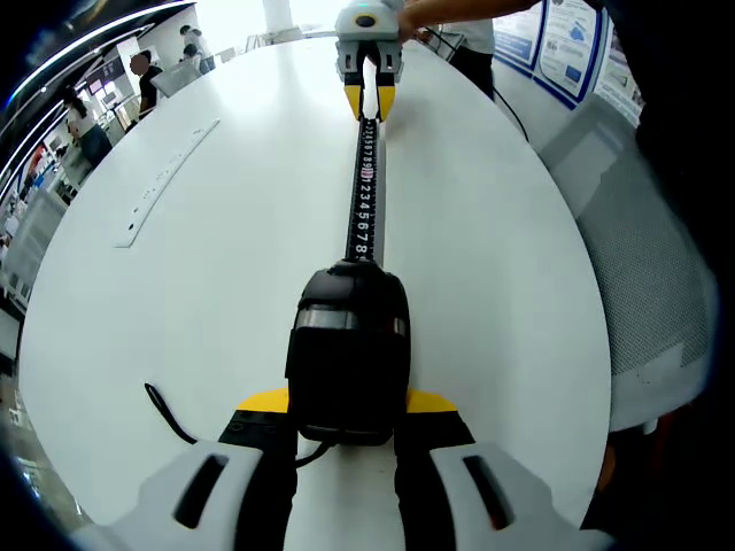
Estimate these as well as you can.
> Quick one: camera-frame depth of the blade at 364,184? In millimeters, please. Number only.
215
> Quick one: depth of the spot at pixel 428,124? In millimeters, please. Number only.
298
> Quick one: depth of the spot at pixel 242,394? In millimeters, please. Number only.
142
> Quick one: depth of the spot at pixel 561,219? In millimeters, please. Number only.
219
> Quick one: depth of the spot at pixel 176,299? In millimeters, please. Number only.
173
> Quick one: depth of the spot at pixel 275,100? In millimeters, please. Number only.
358
